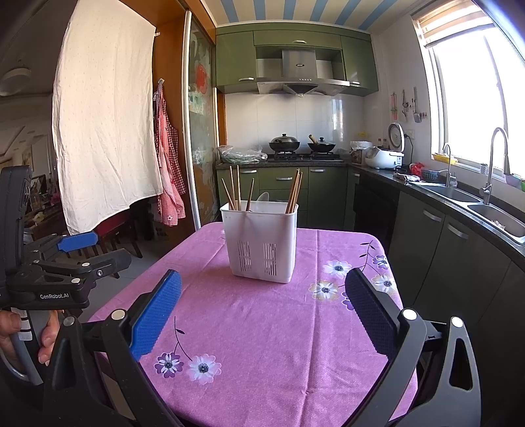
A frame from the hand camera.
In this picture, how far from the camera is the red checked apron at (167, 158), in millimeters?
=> 1217
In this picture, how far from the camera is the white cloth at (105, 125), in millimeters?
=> 772
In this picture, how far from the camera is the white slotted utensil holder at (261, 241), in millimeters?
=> 380
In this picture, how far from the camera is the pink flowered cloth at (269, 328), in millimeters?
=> 297
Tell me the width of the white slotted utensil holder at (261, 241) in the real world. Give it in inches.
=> 5.5
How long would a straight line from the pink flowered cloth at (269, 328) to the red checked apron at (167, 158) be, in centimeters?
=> 126.0
